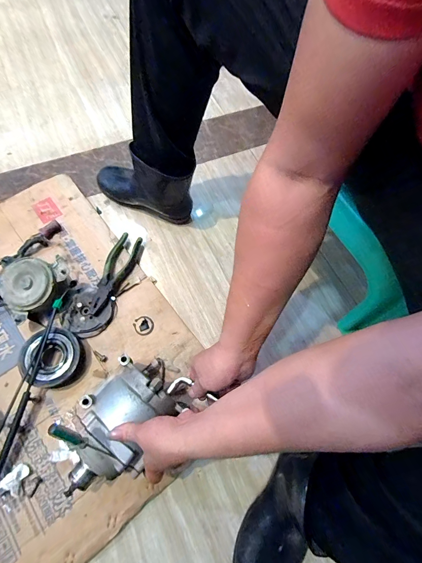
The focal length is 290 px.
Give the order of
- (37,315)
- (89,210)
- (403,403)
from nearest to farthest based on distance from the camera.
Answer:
1. (403,403)
2. (37,315)
3. (89,210)

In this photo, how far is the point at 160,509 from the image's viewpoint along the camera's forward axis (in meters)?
0.486

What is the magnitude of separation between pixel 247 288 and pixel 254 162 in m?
0.590

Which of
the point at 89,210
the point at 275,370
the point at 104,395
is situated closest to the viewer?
the point at 275,370

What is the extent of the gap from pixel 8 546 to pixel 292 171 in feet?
2.160

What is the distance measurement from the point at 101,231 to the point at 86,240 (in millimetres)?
38

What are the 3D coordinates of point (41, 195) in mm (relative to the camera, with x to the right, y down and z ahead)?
(-406, -207, 687)

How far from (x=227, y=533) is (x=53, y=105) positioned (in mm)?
1107

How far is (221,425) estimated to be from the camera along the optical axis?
1.034ft

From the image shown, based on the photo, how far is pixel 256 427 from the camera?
0.946ft

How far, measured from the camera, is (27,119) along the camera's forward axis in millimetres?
793

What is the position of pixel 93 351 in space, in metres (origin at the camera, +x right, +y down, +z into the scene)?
(-0.229, 0.136, 0.559)

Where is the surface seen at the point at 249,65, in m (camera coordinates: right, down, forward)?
(0.049, -0.280, 0.378)

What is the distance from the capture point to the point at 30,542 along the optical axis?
17.43 inches

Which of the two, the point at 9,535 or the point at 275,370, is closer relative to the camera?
the point at 275,370

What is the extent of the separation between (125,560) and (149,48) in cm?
76.1

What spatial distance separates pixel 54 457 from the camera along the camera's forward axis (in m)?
0.477

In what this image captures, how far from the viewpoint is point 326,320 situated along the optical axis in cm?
62.9

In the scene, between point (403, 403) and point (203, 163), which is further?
point (203, 163)

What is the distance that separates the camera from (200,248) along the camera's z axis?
27.02 inches

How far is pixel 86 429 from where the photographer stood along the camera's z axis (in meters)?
0.400

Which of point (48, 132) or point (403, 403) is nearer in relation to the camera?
point (403, 403)
